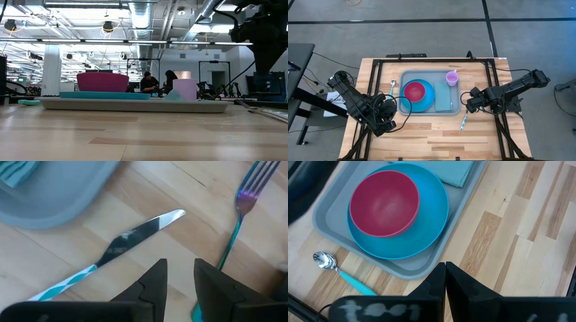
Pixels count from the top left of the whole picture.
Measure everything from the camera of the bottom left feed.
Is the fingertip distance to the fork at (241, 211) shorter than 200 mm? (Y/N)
Y
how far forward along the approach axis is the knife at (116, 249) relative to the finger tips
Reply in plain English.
The approach-axis offset between the TCP and the knife at (116, 249) is 79 mm.
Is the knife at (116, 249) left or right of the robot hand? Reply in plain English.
From the hand's current position, the knife at (116, 249) is to the left.
